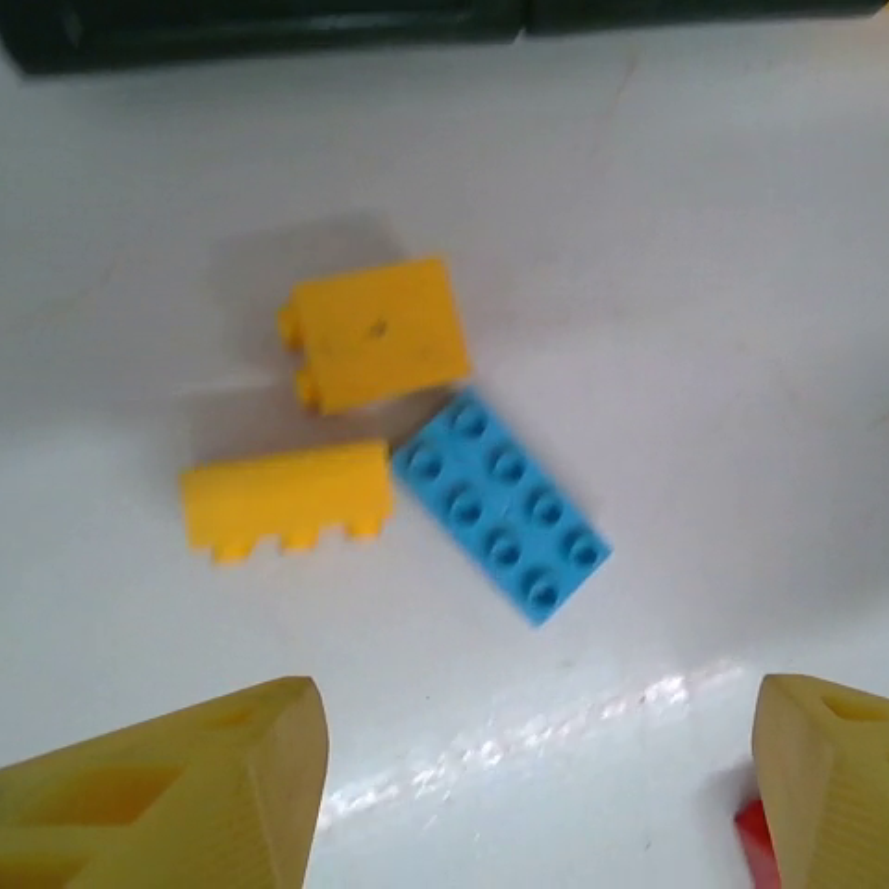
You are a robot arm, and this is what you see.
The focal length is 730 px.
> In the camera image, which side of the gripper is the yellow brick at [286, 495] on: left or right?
left
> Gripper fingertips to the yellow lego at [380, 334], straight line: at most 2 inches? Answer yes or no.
no
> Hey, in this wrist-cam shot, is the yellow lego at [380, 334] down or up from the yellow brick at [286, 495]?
up
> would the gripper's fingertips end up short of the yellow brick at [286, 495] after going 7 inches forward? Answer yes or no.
no
